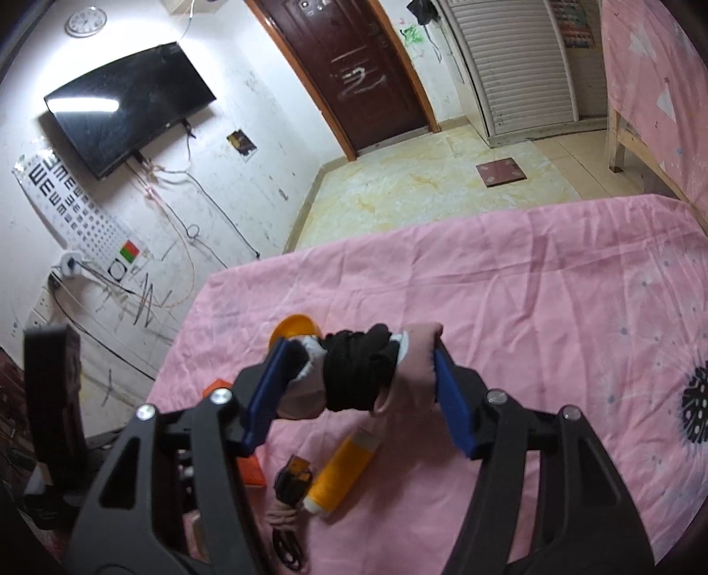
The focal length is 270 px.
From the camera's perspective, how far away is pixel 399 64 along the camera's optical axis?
68.26 inches

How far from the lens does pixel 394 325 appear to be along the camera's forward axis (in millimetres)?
173

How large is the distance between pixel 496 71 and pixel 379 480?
1.92 metres

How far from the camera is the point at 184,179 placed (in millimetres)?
1081

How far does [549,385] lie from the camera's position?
0.10m

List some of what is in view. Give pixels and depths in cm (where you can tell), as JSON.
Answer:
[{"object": "coiled black cable", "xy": [288, 496]}, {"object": "pink sheet", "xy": [531, 288], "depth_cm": 13.9}]

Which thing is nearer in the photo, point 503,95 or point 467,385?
point 467,385

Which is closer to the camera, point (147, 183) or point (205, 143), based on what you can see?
point (147, 183)

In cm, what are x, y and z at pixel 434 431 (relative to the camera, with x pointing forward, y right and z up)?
(11.9, 3.9, -7.8)

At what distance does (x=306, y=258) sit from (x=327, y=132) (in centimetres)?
238.4

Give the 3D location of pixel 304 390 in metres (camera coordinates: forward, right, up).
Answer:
(0.099, -0.021, -0.044)

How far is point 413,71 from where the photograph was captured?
1.69m

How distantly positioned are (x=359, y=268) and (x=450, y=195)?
4.664ft

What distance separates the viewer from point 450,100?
1858mm

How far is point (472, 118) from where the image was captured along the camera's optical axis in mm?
1696

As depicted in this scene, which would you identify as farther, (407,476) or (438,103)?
(438,103)

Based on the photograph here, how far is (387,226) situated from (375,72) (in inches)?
58.04

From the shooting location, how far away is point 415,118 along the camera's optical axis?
2094 millimetres
